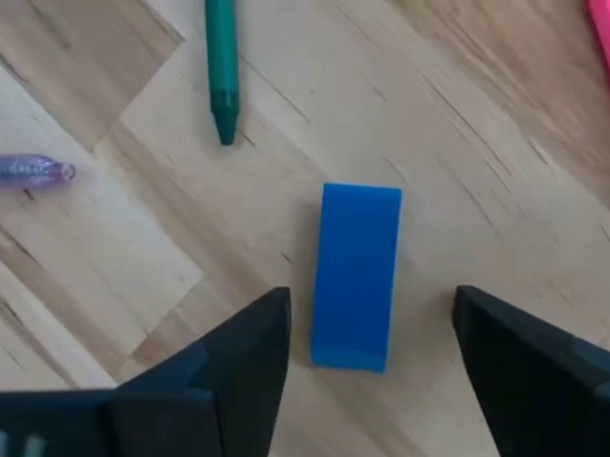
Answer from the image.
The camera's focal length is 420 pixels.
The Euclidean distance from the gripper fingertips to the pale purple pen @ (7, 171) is 0.114 metres.
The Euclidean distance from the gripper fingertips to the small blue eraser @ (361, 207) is 0.026 metres.
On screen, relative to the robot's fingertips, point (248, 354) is lower.
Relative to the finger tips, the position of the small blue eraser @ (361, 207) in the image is higher.
